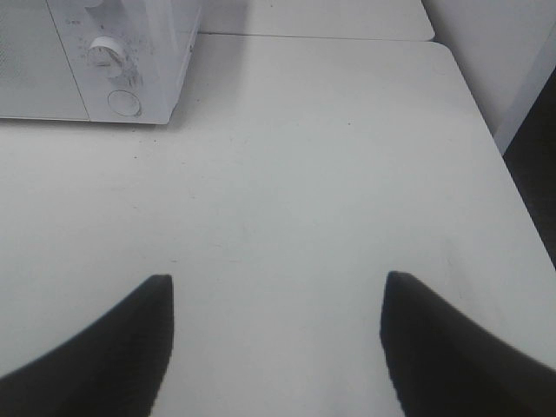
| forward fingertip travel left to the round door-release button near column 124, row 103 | 40.1 centimetres |
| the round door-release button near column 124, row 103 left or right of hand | Left |
